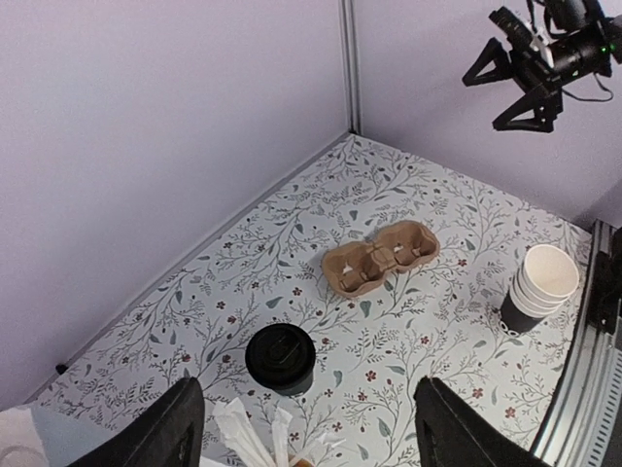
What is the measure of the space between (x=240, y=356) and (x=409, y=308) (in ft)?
0.96

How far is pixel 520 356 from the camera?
0.43 metres

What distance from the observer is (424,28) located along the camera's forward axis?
25.06 inches

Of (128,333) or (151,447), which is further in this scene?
(128,333)

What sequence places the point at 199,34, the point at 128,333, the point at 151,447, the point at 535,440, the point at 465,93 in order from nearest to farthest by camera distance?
the point at 151,447 → the point at 535,440 → the point at 199,34 → the point at 128,333 → the point at 465,93

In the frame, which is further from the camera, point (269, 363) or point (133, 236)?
point (133, 236)

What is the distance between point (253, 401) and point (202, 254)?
333mm

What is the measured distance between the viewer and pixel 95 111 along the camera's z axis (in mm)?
420

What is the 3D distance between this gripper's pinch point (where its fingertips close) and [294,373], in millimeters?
298

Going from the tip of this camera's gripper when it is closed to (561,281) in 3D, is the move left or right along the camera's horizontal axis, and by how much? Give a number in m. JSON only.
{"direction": "right", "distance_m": 0.357}

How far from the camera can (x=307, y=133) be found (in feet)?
2.74

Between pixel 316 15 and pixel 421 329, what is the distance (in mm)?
708

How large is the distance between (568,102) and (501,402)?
596 mm

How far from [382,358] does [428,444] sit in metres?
0.43

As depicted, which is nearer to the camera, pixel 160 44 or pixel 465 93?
pixel 160 44

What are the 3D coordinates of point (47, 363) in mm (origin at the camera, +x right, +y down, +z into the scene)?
(-526, 271, 485)

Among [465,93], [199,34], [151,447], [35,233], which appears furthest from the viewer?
[465,93]

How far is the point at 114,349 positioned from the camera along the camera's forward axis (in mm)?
528

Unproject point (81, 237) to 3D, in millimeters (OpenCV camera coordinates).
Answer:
(-392, 16, 481)

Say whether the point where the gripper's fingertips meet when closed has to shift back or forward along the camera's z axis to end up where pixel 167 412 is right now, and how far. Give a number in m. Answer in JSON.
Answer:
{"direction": "back", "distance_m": 0.024}

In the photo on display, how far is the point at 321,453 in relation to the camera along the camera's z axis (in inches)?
15.22

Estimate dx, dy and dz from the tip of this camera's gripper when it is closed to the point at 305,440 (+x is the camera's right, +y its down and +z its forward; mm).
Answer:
(-4, 246, 310)

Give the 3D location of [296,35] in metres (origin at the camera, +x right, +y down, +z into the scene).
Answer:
(-0.026, -0.435, 0.660)

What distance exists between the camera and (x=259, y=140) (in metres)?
0.72

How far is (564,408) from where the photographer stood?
0.35 metres

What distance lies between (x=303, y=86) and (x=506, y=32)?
0.55 meters

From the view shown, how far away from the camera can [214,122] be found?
0.61m
